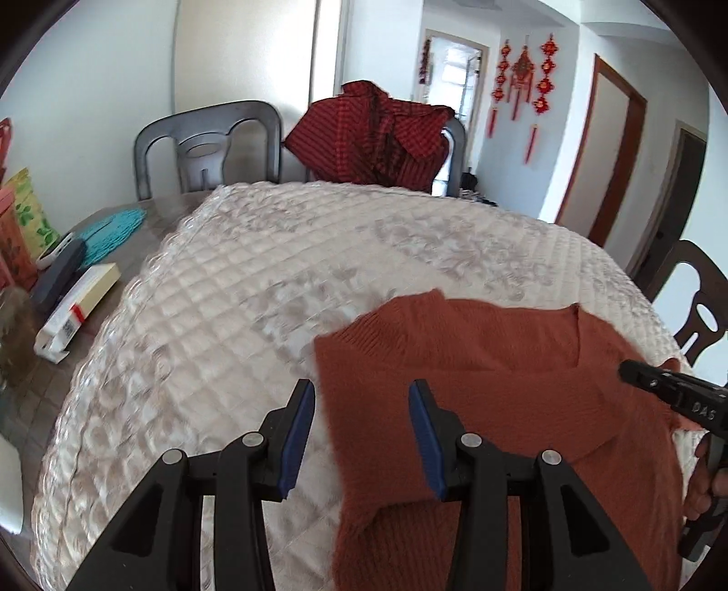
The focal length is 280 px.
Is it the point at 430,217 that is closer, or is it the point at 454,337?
the point at 454,337

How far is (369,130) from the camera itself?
21.58 inches

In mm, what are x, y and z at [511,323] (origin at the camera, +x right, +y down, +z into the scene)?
(130, 9, 213)

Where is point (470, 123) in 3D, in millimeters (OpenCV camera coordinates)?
(1273, -2159, 2468)

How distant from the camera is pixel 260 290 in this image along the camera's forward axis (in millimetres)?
225

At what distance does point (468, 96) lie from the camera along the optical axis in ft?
7.792

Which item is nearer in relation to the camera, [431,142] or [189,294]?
[189,294]

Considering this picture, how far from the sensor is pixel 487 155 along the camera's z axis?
2431 millimetres

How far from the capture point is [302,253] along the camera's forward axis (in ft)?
0.885

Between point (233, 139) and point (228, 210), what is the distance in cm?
32.1

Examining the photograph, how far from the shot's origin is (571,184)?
1530 mm

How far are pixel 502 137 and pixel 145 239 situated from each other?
116.54 inches

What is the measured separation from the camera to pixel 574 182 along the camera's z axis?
155.4cm

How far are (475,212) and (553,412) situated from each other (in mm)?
353

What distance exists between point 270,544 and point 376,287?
0.205 meters

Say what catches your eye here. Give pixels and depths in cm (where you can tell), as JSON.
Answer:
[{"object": "red checked garment", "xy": [373, 132], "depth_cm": 55.0}, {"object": "turquoise mat", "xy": [109, 232]}, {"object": "cream quilted cover", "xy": [255, 291], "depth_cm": 22.4}, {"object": "dark chair", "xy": [205, 146], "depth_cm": 47.1}, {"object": "dark case", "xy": [59, 277]}]

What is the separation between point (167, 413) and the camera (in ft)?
0.442

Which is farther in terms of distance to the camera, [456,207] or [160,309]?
[456,207]
